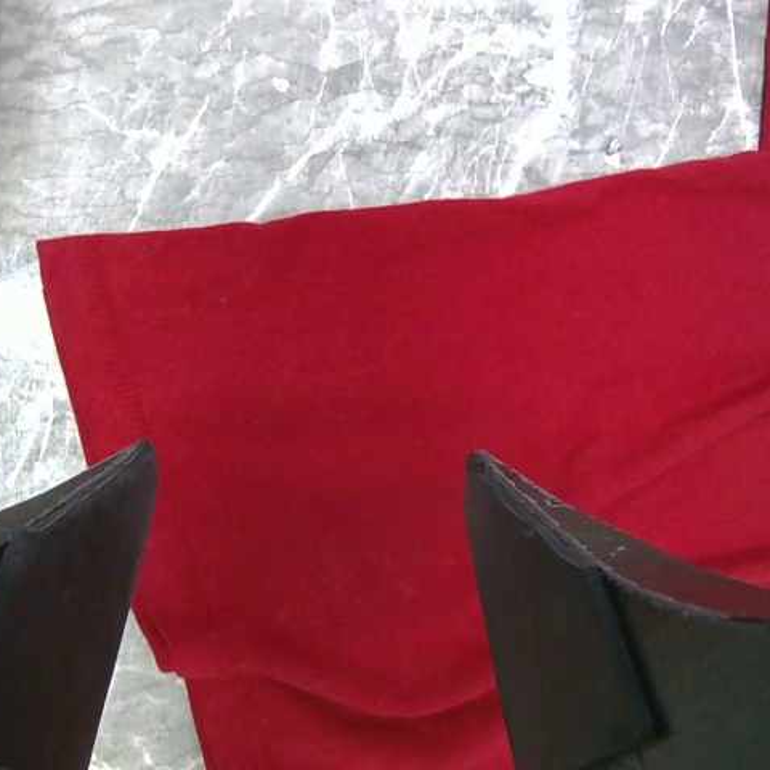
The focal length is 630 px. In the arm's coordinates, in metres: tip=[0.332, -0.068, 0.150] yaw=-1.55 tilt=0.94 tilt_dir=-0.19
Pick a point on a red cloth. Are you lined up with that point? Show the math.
Red cloth: at (632, 336)
Where the gripper would land if lowered vertically: (242, 436)
Error right in the image ≈ 0.201 m
Error up in the image ≈ 0.051 m
Image right, in the arm's axes = (cos(yaw), sin(yaw)) = (cos(-1.55), sin(-1.55)) = (0.021, -1.000)
Image up, in the arm's axes = (-sin(yaw), cos(yaw)) = (1.000, 0.021)
Move = error right × image right + error up × image up = 0.201 × (0.021, -1.000) + 0.051 × (1.000, 0.021) = (0.055, -0.200) m
New position = tip + move = (0.332, -0.068) + (0.055, -0.200) = (0.387, -0.268) m
Length of the move = √(0.055² + (-0.200)²) = 0.207 m
Lined up (within 0.02 m)? 0.207 ≥ 0.02, so no
